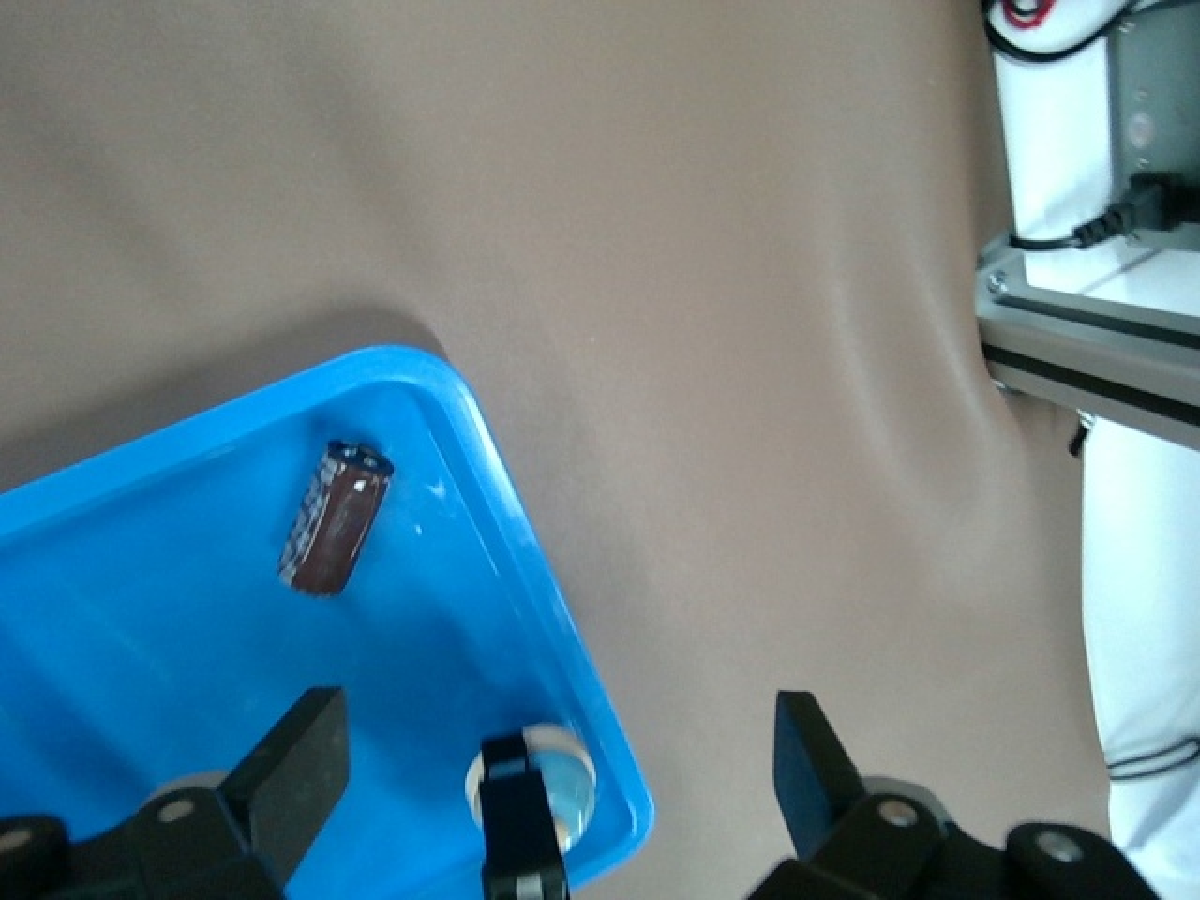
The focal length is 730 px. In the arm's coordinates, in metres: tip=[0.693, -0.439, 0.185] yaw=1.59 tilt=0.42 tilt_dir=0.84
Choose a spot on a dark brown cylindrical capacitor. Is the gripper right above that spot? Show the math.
Dark brown cylindrical capacitor: at (347, 488)
Where the gripper would land: (457, 471)
Offset right in the image ~ -0.045 m
Offset up in the image ~ 0.004 m
Image right, in the arm's axes = (cos(yaw), sin(yaw)) = (cos(1.59), sin(1.59)) = (-0.019, 1.000)
Image up, in the arm's axes = (-sin(yaw), cos(yaw)) = (-1.000, -0.019)
Move = offset right * image right + offset up * image up = -0.045 * (-0.019, 1.000) + 0.004 * (-1.000, -0.019) = (-0.003, -0.045) m
Goal = tip + move = (0.693, -0.439) + (-0.003, -0.045) = (0.690, -0.484) m
Distance to move = sqrt((-0.003)**2 + (-0.045)**2) = 0.045 m
Lined up (within 0.02 m)? 0.045 >= 0.02, so no
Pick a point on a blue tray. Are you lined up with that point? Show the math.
Blue tray: at (156, 642)
Where the gripper would land: (457, 471)
Offset right in the image ~ -0.135 m
Offset up in the image ~ -0.067 m
Image right, in the arm's axes = (cos(yaw), sin(yaw)) = (cos(1.59), sin(1.59)) = (-0.019, 1.000)
Image up, in the arm's axes = (-sin(yaw), cos(yaw)) = (-1.000, -0.019)
Move = offset right * image right + offset up * image up = -0.135 * (-0.019, 1.000) + (-0.067) * (-1.000, -0.019) = (0.070, -0.134) m
Goal = tip + move = (0.693, -0.439) + (0.070, -0.134) = (0.763, -0.573) m
Distance to move = sqrt(0.070**2 + (-0.134)**2) = 0.151 m
Lined up (within 0.02 m)? 0.151 >= 0.02, so no
